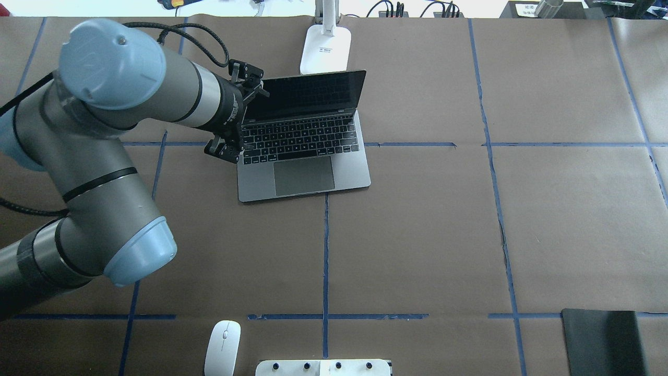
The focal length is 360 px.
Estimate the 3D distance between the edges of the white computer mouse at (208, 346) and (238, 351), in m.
0.058
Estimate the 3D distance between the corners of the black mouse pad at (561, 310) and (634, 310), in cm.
15.0
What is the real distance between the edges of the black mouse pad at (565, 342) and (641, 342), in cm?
14.6
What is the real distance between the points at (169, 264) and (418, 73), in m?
0.771
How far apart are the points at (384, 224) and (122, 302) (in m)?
0.581
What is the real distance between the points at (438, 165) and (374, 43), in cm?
39.3
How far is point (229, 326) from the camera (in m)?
0.732
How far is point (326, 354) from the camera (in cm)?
73.2
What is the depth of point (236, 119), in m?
0.560
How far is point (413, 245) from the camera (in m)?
0.815
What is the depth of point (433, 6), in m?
1.185
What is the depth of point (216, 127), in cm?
48.2
